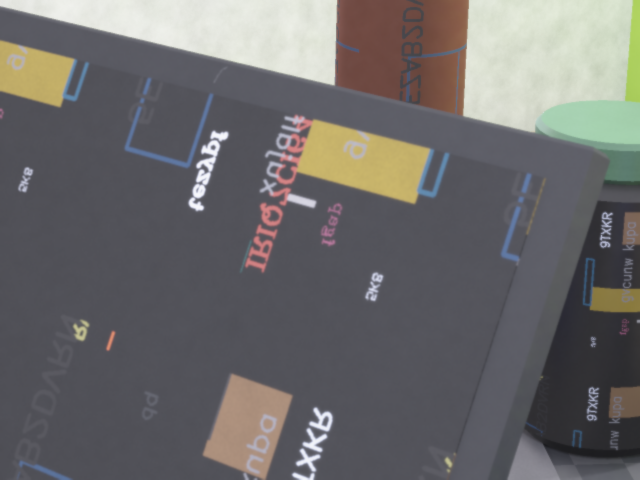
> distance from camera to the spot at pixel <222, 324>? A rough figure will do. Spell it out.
forty-seven centimetres
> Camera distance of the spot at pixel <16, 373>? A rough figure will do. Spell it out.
fifty centimetres
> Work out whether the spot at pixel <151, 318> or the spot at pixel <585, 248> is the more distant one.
the spot at pixel <585, 248>
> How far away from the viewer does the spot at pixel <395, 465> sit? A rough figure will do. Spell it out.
forty-three centimetres
